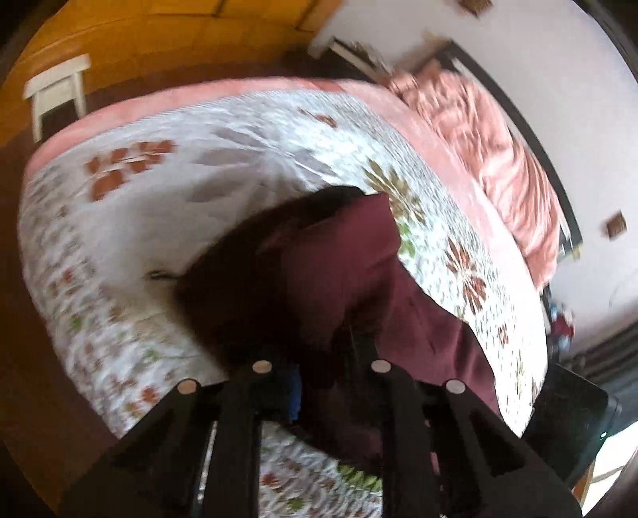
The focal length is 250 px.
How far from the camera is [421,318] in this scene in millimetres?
236

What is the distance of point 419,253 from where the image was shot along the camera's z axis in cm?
36.0

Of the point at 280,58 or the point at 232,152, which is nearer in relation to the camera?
the point at 232,152

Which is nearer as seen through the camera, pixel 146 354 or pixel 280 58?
pixel 146 354

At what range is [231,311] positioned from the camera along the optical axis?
0.162m

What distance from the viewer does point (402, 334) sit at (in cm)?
21.1

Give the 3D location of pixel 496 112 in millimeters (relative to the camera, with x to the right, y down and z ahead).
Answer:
(936, -804, 867)

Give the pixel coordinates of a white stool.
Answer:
(56, 92)

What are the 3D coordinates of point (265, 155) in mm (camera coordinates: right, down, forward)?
(-67, -128, 270)

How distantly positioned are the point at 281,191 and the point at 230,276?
124 mm

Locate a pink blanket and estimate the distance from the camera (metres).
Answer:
(499,152), 0.913 metres

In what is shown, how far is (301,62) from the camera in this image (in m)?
1.511

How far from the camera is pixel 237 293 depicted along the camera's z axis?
0.168m

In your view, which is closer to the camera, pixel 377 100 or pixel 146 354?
pixel 146 354

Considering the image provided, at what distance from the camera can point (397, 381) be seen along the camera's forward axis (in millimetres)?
70

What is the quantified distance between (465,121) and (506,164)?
1.043ft

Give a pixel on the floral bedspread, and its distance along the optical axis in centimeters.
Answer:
(168, 191), 18.4 centimeters

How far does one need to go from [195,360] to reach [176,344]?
0.059 ft

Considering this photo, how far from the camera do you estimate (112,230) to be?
0.472 feet

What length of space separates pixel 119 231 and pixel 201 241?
2.95 inches
